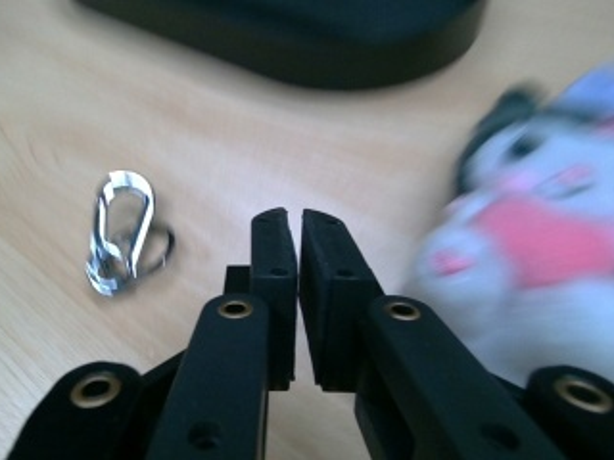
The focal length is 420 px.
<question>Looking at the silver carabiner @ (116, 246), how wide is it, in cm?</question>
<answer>3.1 cm wide.</answer>
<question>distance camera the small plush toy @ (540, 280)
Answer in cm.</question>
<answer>Somewhere near 10.2 cm.</answer>
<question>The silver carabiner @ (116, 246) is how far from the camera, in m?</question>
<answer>0.165 m from the camera.</answer>
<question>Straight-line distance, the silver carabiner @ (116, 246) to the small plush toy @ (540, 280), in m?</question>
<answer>Around 0.140 m, point to point.</answer>
